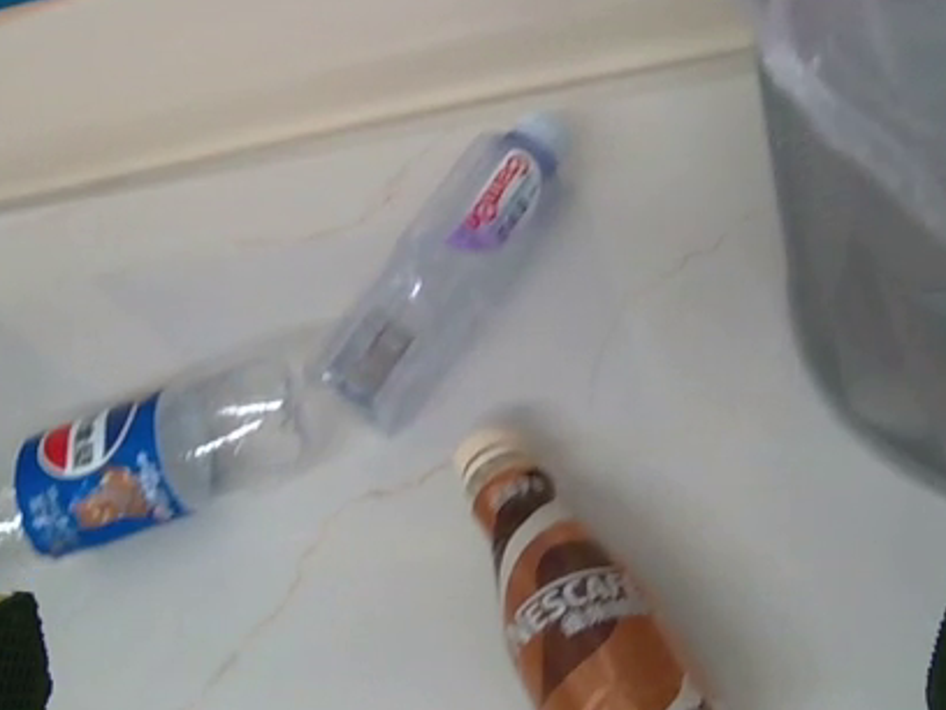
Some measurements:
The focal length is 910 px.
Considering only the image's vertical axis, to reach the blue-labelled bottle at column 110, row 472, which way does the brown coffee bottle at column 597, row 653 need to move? up
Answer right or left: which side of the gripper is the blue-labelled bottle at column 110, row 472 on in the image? left
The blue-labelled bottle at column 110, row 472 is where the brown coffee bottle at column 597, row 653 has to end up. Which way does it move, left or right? left
